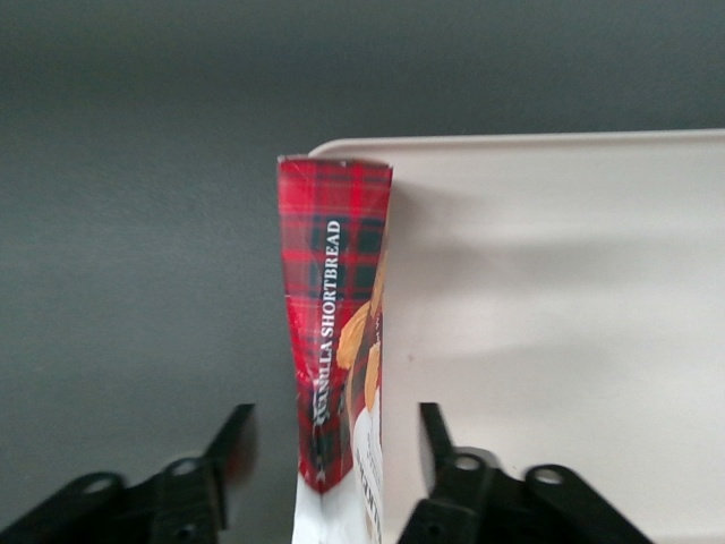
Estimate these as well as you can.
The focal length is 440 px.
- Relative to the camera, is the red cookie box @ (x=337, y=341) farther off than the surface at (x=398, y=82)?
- nope
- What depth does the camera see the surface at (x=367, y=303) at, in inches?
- approximately 6.2 in
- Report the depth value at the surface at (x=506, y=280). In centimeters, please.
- approximately 26.3 cm
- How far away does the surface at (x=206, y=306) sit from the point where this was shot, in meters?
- approximately 0.263 m
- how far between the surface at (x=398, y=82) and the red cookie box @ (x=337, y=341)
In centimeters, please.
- approximately 16.6 cm
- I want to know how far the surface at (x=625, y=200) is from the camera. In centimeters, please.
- approximately 25.8 cm
